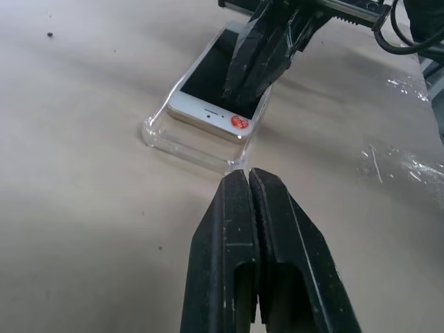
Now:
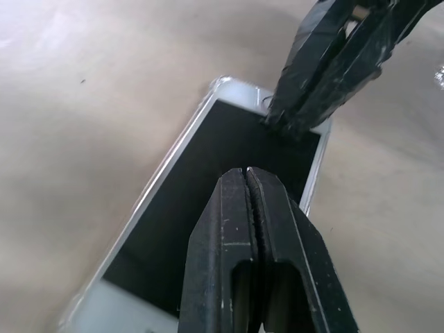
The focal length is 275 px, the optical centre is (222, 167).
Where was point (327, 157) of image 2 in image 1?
[276, 97]
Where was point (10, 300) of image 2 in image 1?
[95, 150]
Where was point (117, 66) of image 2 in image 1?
[138, 47]
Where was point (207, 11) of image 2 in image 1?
[192, 22]
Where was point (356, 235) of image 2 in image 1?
[297, 134]
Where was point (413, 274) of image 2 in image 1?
[331, 152]
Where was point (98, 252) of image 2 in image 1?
[143, 132]
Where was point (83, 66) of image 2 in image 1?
[116, 45]
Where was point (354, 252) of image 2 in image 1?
[296, 141]
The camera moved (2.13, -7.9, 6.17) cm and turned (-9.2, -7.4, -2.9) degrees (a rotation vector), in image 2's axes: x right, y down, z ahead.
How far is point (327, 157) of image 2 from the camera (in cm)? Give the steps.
Match in image 1: (276, 97)
Lens distortion: small
Without the rotation = (276, 97) rotated by (9.2, 7.4, 2.9) degrees = (323, 48)
Shift in y = 48 - 157 = -109 px
Pixels from centre = 48 - 167 = -119 px
Depth = (focal length × move down - pixels from centre × move ahead) / shift = (275 × (-7.9) - (-119) × 6.17) / (-109) = (-2172.5 - (-734.23)) / (-109) = -1438.27 / (-109) = 13.2 cm
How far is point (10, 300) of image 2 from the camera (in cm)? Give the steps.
Match in image 1: (95, 150)
Lens distortion: small
Without the rotation = (95, 150) rotated by (9.2, 7.4, 2.9) degrees = (136, 101)
Shift in y = 101 - 300 = -199 px
Pixels from centre = 101 - 167 = -66 px
Depth = (focal length × move down - pixels from centre × move ahead) / shift = (275 × (-7.9) - (-66) × 6.17) / (-199) = (-2172.5 - (-407.22)) / (-199) = -1765.28 / (-199) = 8.9 cm
